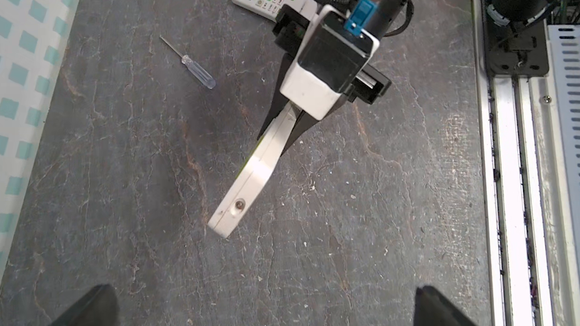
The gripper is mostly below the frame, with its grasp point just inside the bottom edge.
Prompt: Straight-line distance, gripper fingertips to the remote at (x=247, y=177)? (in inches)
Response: 3.7

